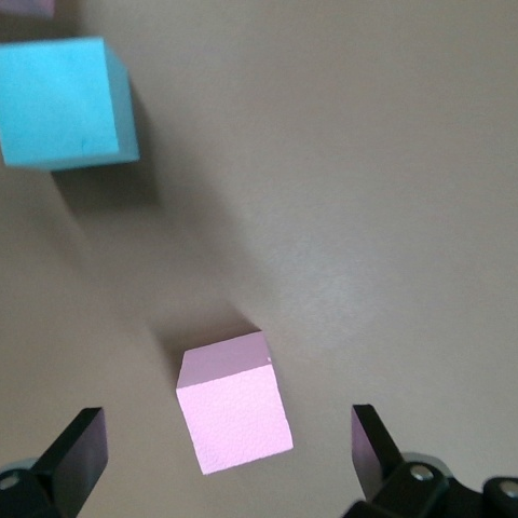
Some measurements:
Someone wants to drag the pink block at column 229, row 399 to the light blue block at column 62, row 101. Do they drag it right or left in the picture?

Left

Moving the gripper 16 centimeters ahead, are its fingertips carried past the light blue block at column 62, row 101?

Yes

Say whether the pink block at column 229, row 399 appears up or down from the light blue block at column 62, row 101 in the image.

Down

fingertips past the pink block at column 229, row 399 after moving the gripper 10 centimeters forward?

Yes

